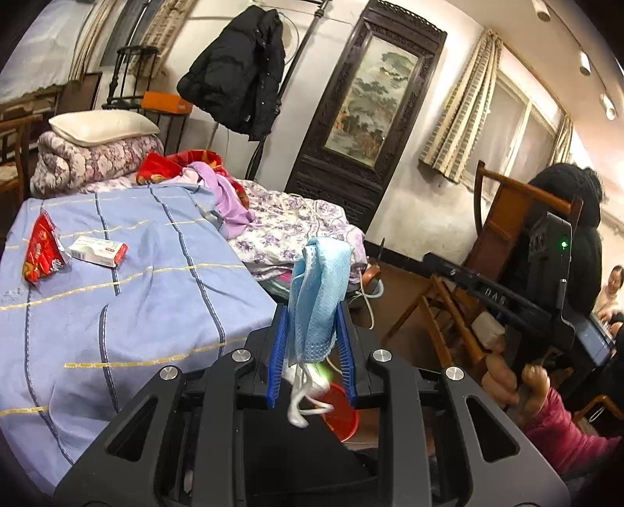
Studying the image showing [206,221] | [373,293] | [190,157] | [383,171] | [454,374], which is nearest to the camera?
[454,374]

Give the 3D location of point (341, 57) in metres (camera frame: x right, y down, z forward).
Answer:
(0.180, -1.189, 1.134)

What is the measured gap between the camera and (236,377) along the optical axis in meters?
0.066

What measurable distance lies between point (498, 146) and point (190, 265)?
2285mm

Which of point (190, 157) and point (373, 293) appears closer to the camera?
point (190, 157)

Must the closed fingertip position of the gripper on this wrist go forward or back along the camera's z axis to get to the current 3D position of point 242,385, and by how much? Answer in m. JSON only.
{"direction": "back", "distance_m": 0.065}

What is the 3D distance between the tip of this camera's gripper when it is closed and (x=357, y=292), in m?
1.045

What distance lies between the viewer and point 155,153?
1028 mm

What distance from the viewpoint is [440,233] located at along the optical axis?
6.101ft

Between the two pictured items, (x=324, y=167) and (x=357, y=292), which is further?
(x=324, y=167)

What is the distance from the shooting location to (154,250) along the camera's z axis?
1.155 feet

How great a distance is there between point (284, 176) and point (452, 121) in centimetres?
132.1

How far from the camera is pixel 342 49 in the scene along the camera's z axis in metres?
1.243

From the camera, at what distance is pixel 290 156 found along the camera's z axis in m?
1.619

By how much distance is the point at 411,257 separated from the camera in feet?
6.470

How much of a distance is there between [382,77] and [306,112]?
575mm

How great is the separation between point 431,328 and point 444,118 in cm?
144.1

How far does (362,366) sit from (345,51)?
5.436 feet

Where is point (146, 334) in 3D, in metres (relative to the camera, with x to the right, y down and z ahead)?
(-0.200, 0.103, 0.226)

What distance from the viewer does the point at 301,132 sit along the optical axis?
1540 millimetres

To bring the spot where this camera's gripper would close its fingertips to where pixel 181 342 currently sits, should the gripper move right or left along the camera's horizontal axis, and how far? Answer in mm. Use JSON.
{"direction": "left", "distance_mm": 160}

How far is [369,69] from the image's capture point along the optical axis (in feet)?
3.824

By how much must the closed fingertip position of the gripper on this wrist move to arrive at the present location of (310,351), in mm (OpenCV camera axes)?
(-1, 17, -16)

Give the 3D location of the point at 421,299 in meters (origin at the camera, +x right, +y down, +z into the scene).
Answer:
(0.515, 0.236, 1.048)

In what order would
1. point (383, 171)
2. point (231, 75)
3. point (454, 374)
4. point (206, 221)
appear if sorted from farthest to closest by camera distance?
point (383, 171)
point (231, 75)
point (206, 221)
point (454, 374)

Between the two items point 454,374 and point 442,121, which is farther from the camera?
point 442,121

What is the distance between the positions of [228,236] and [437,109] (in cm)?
170.6
